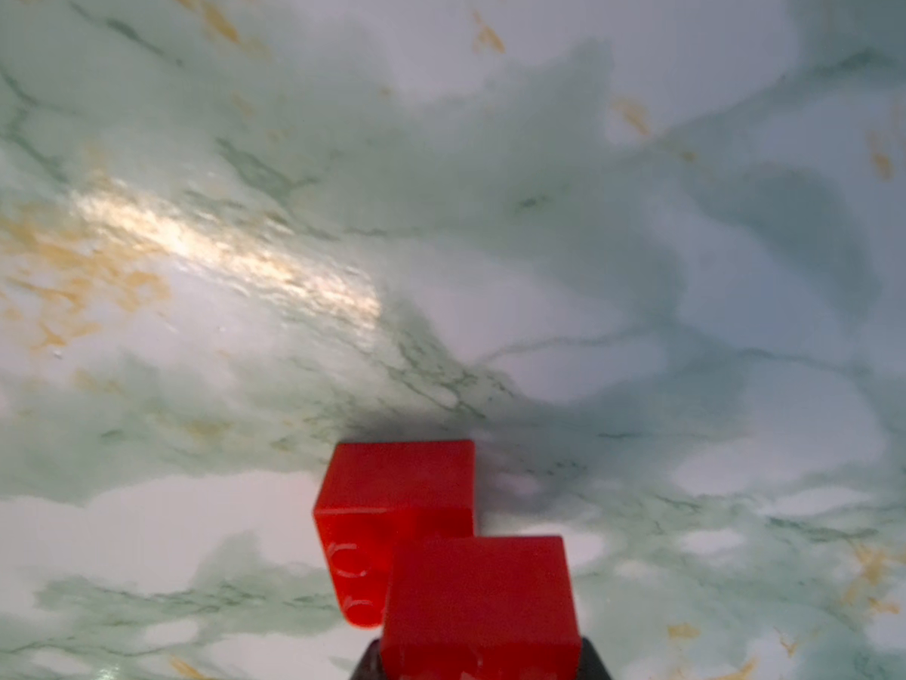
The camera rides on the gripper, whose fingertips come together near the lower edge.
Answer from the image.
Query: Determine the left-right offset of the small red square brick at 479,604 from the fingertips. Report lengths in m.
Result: right: 0.002
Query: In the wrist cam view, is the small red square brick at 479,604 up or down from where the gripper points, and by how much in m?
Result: up: 0.019
